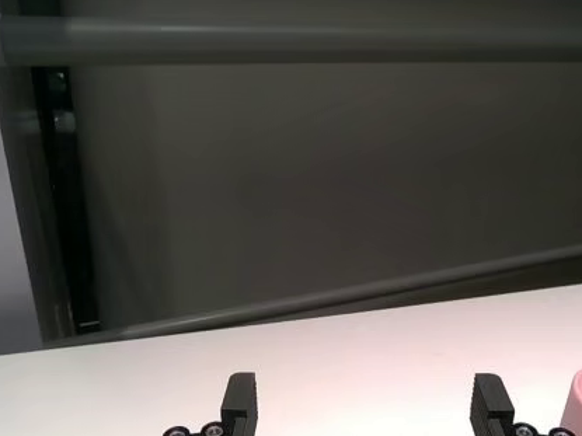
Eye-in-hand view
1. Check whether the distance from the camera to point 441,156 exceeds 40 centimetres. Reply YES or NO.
YES
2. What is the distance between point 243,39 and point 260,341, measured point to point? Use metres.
0.339 metres
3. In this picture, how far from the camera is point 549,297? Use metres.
0.497 metres
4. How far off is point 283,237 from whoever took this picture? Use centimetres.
93.3 centimetres
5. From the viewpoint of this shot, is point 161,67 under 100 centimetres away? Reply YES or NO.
YES
